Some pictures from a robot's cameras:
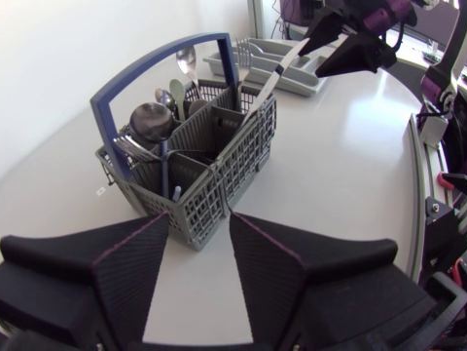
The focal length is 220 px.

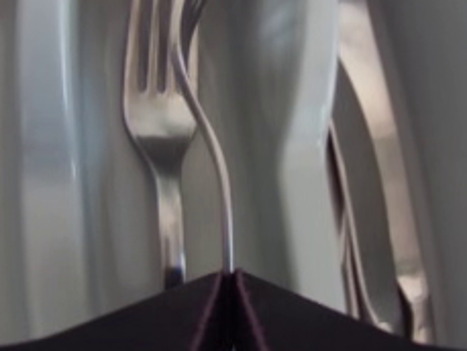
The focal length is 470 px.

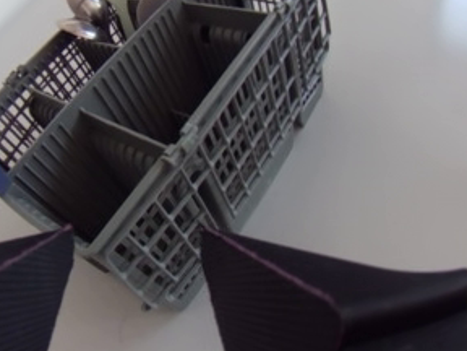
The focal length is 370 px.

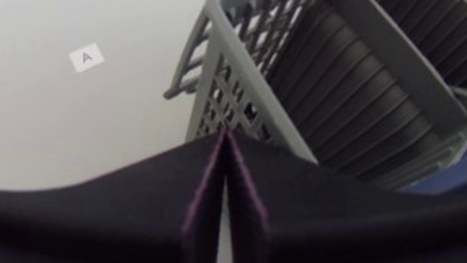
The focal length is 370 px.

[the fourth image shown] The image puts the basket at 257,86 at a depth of 4 inches.
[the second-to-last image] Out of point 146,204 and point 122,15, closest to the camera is point 146,204.
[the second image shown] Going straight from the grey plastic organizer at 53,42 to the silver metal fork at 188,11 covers 2 inches.
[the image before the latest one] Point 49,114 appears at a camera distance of 8 inches.
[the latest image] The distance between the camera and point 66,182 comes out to 7 inches.
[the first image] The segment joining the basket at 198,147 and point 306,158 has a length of 8 inches.
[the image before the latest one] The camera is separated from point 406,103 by 11 inches.
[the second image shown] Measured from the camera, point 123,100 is 5 inches away.
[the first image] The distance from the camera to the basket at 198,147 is 12 inches.
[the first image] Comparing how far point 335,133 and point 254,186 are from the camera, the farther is point 335,133.
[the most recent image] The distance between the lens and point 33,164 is 7 inches.
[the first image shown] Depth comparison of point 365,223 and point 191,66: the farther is point 191,66.
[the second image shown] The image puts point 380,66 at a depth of 6 inches.
